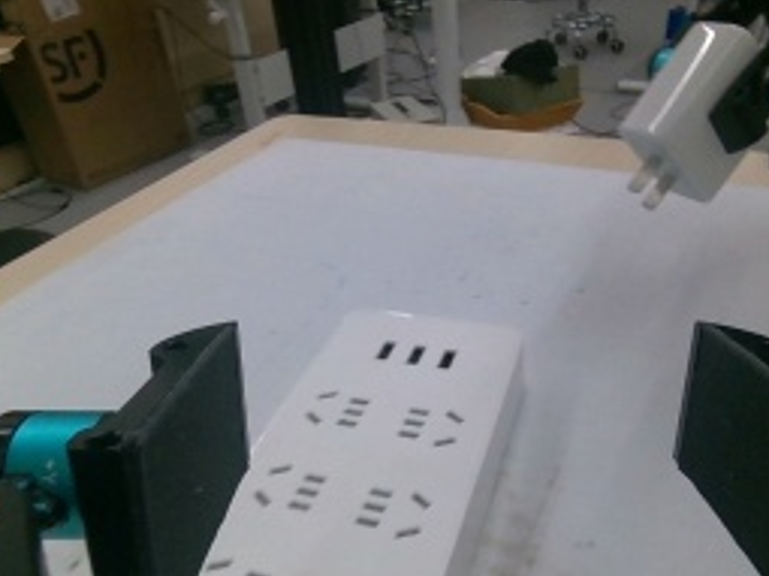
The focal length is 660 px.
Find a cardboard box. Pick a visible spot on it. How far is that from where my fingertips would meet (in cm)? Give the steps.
Where the fingertips would meet: pixel (460, 401), depth ~ 11.4 cm
Cardboard box: pixel (91, 91), depth ~ 235.1 cm
Forward = object depth - fingertip depth = 235.1 - 11.4 = 223.7 cm
Right of the fingertips ~ -114.0 cm
Down from the fingertips ~ -97.2 cm
Total distance = sqrt(forward**2 + right**2 + down**2) = sqrt(223.7**2 + (-114.0)**2 + (-97.2)**2) = 269.2 cm
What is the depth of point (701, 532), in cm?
23.7
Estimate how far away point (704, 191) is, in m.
0.255
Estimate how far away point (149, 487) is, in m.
0.073
